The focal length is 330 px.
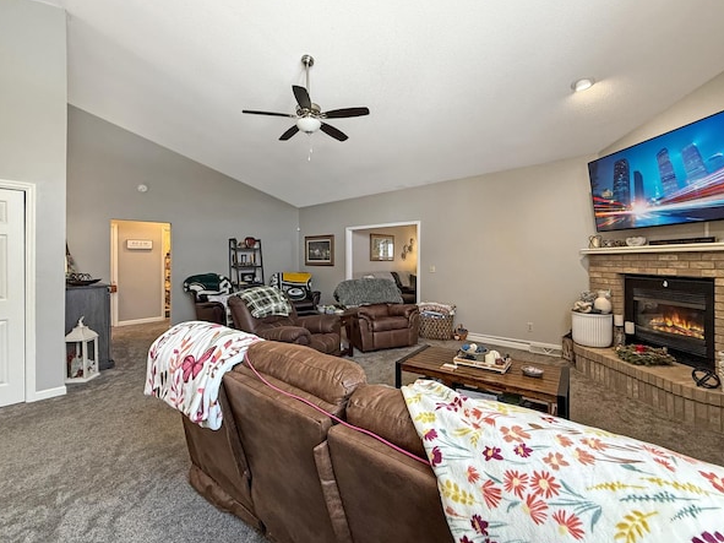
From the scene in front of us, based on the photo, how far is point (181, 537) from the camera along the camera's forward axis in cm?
146

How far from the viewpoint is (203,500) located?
1710mm

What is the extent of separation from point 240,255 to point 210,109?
310cm

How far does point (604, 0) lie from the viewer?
89.5 inches

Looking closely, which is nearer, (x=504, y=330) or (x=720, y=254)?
(x=720, y=254)

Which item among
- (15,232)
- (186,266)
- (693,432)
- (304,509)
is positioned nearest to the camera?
(304,509)

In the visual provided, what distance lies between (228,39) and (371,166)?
2.58 metres

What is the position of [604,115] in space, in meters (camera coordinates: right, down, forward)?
(2.45, -1.57, 3.42)

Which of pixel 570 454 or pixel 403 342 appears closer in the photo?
pixel 570 454

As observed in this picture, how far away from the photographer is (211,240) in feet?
21.2

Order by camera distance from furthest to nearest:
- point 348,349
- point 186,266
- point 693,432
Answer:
point 186,266 > point 348,349 > point 693,432

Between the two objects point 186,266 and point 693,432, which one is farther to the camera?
point 186,266

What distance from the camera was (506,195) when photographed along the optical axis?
4.74 metres

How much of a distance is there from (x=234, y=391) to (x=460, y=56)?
312 cm

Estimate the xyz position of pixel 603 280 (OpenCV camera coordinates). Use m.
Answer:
(2.78, 0.10, 3.85)

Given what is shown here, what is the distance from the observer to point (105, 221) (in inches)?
207

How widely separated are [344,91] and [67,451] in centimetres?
381

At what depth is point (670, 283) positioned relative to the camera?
3.15 metres

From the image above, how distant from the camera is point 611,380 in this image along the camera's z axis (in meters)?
3.20

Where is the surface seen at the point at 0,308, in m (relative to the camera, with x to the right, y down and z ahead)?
(-3.08, 0.32, 2.80)

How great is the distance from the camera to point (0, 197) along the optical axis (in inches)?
111

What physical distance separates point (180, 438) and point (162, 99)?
13.9 ft

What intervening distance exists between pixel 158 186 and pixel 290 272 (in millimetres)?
2980
